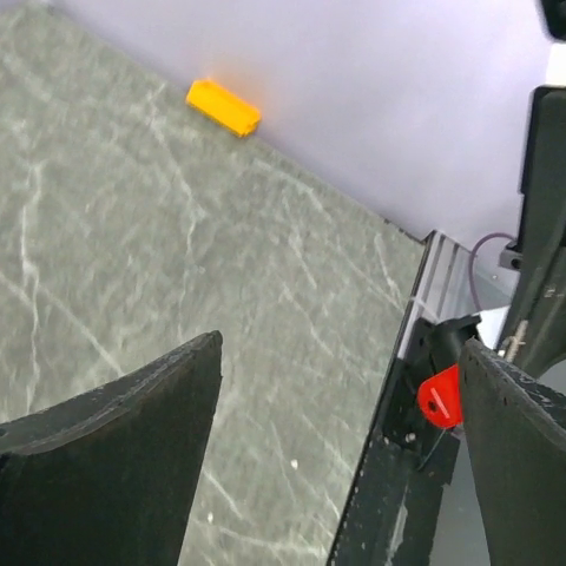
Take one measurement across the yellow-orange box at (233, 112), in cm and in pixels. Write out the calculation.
Actual size ≈ 11.4 cm
Opposite edges: (190, 85), (257, 127)
Size in the image = √((257 − 190)² + (127 − 85)²) = 79 px
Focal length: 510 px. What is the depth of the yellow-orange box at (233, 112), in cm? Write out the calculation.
Depth = focal length × actual size / size in the image = 510 × 11.4 / 79 = 73.6 cm
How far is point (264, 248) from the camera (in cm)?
70.9
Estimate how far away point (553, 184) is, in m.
0.210
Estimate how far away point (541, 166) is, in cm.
21.3
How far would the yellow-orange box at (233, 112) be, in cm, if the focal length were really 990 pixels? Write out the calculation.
Depth = focal length × actual size / size in the image = 990 × 11.4 / 79 = 142.9 cm
